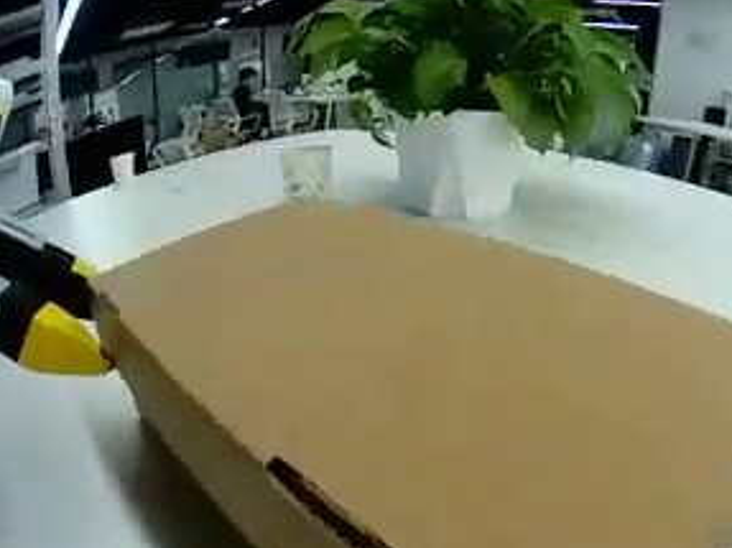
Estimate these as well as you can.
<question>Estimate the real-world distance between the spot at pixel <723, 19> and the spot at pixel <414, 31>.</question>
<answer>540.3 centimetres</answer>
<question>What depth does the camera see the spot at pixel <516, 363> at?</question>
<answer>13.1 centimetres</answer>
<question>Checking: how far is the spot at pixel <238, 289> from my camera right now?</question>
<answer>20.0 centimetres</answer>
